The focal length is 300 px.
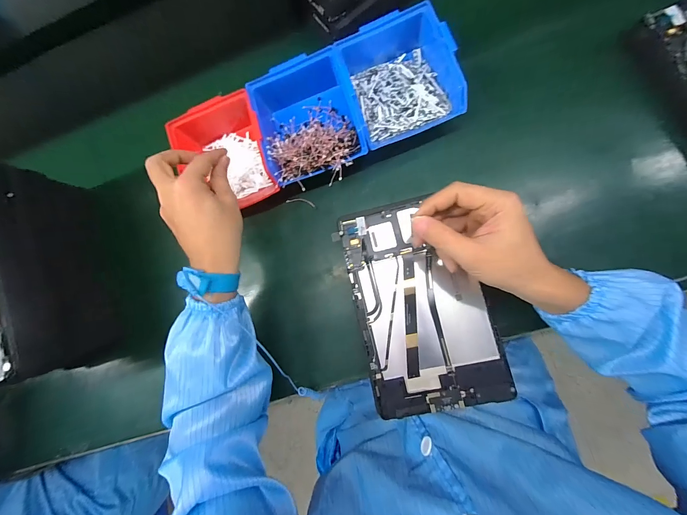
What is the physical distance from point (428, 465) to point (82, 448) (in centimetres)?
49.4

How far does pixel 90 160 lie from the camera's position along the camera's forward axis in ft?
1.682

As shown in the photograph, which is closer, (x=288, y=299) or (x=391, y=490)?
(x=391, y=490)

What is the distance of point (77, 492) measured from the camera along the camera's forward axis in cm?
57.7

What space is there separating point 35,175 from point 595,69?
2.337 feet

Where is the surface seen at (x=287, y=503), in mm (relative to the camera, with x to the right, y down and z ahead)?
(-59, 260, 317)

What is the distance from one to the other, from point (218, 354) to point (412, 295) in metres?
0.217

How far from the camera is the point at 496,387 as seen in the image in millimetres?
327

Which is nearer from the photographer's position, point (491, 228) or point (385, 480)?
point (491, 228)

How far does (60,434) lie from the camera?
1.487 feet

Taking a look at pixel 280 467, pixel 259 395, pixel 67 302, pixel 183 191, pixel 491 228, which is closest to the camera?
pixel 491 228

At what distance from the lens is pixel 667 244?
13.32 inches

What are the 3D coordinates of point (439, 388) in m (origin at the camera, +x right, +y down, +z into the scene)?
(0.108, 0.147, 0.337)

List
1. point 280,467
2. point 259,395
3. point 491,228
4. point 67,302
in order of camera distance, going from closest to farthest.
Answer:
1. point 491,228
2. point 259,395
3. point 67,302
4. point 280,467

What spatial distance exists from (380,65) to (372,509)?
0.525 meters

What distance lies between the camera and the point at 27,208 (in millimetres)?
367

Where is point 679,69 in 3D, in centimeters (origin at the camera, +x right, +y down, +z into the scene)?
(36.4, -20.4, 32.5)

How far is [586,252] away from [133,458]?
918 millimetres

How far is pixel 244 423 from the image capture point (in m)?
0.326

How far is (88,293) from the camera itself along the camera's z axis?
1.438ft

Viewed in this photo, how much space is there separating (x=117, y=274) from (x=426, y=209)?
50.1 centimetres

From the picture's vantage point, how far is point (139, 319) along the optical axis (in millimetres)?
519

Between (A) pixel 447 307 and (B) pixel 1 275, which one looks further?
(A) pixel 447 307
